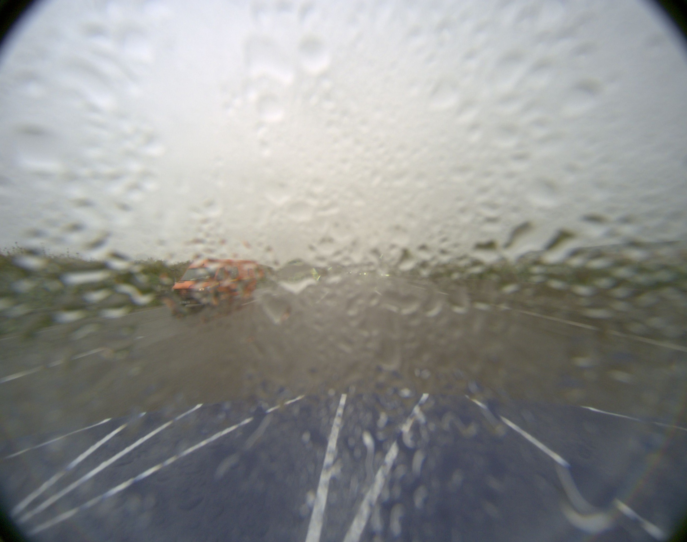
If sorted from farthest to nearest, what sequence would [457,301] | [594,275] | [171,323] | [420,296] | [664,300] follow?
[420,296]
[457,301]
[171,323]
[594,275]
[664,300]

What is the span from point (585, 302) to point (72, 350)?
13.7 m

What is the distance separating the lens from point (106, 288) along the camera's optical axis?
15.5m

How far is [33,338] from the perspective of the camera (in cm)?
738

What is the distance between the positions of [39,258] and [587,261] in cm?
2684

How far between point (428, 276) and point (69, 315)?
22.2 m

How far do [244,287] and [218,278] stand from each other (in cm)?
306

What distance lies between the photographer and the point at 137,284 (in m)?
18.2

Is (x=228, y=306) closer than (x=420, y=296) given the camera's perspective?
Yes

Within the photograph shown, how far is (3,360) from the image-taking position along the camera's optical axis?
5.30 metres

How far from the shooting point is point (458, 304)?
36.4 ft

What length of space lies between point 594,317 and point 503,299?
12.9 feet

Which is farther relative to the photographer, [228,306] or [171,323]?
[228,306]

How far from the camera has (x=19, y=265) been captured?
42.4 ft

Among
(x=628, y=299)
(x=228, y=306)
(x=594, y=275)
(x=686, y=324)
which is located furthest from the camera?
(x=228, y=306)

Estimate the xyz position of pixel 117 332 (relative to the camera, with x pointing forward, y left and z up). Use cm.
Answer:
(780, 735, -189)

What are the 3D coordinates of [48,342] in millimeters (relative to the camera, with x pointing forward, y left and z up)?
(6742, 8284, -1932)

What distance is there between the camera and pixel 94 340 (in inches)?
266

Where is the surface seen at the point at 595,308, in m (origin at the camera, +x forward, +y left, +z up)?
(6.70, -6.95, -0.96)

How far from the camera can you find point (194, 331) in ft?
23.9

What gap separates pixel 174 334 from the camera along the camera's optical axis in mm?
7179

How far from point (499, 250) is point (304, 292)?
17.8m

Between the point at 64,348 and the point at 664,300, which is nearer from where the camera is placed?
the point at 664,300
